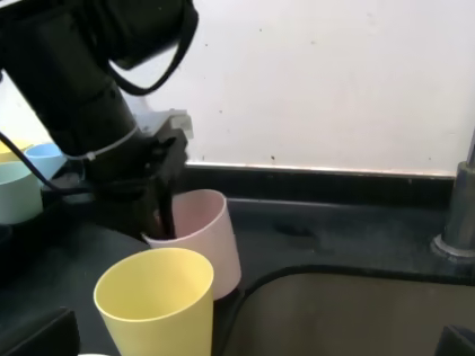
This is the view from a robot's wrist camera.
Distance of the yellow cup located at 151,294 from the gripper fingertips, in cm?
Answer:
20.2 centimetres.
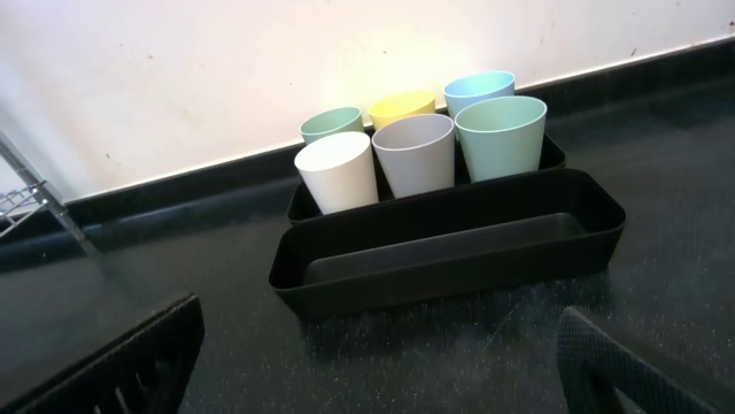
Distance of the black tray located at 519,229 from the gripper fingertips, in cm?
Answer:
26.4 centimetres.
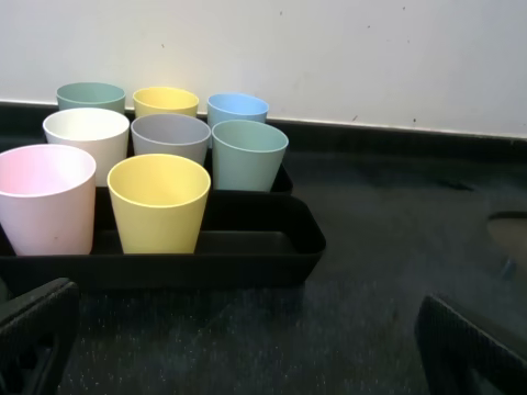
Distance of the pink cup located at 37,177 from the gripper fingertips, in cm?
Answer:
23.8 centimetres.
